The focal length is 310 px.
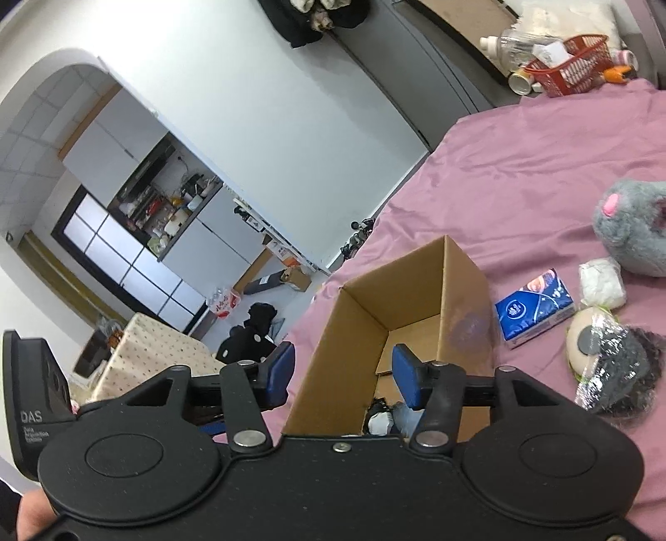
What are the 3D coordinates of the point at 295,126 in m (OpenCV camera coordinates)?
(-0.215, -0.680, 1.304)

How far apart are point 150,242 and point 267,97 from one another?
1.83 m

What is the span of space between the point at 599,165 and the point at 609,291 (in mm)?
199

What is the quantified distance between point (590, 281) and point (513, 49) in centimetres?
66.0

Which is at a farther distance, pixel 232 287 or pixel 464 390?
pixel 232 287

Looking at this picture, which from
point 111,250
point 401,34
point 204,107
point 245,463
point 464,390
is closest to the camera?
point 245,463

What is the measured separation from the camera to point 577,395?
14.0 centimetres

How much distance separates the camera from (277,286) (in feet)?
6.49

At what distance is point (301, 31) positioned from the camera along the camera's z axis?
1043 millimetres

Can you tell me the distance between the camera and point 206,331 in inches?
103.16

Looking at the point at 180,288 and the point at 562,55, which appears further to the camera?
the point at 180,288

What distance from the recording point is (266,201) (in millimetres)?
1357

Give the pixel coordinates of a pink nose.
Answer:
[611,204]

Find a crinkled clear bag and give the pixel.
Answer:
(612, 366)

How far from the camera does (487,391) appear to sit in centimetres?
8.3

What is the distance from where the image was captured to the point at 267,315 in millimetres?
1693

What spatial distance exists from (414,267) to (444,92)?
1216 mm

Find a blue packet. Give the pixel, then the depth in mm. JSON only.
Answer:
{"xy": [535, 310], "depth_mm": 220}

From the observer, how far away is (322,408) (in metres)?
0.28

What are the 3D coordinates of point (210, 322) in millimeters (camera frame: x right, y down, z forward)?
(-1202, 436, 2638)
